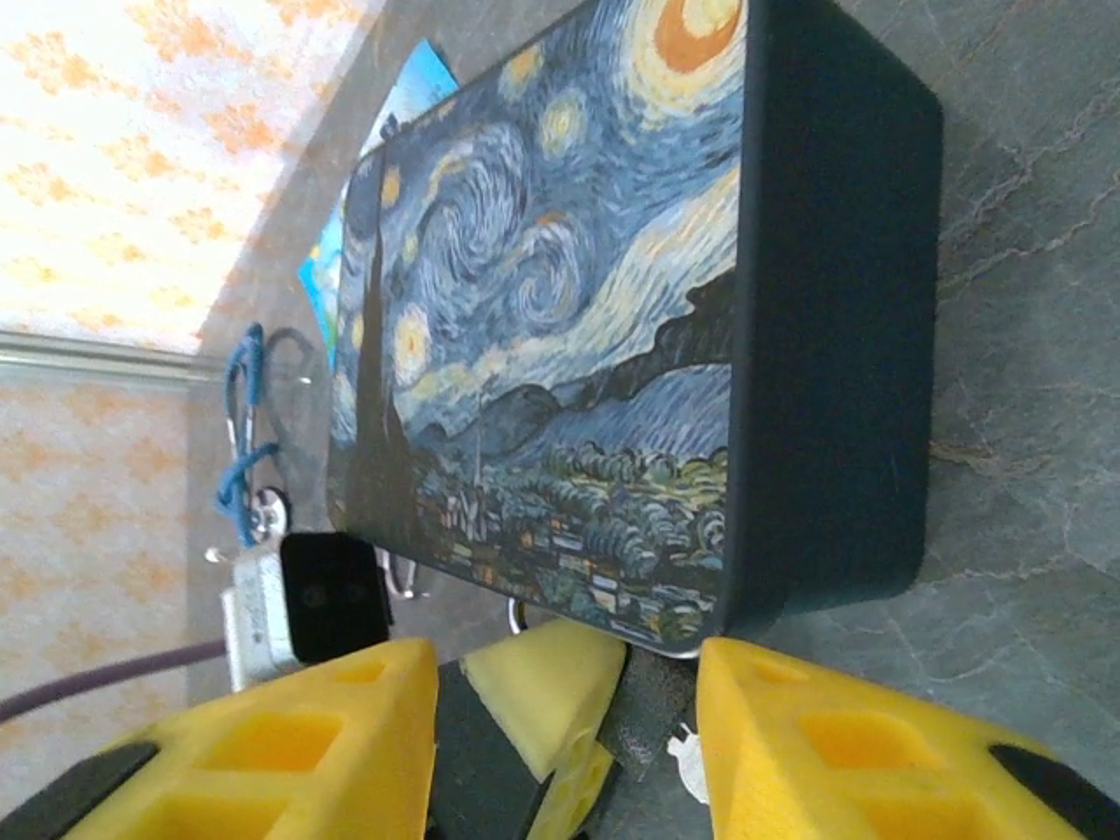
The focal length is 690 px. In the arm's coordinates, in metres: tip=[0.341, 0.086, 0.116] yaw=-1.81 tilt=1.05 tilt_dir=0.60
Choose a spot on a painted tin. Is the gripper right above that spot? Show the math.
Painted tin: at (578, 298)
Spot straight below the gripper: (917, 613)
Offset right in the picture ≈ -0.028 m
Offset up in the picture ≈ 0.066 m
Picture right, in the arm's axes = (cos(yaw), sin(yaw)) = (cos(-1.81), sin(-1.81)) = (-0.237, -0.972)
Picture up, in the arm's axes = (-sin(yaw), cos(yaw)) = (0.972, -0.237)
Move = offset right · picture right + offset up · picture up = -0.028 · (-0.237, -0.972) + 0.066 · (0.972, -0.237) = (0.071, 0.012) m
Goal = tip + move = (0.341, 0.086) + (0.071, 0.012) = (0.412, 0.098) m
Distance to move = √(0.071² + 0.012²) = 0.072 m
Lined up (within 0.02 m)? 0.072 ≥ 0.02, so no
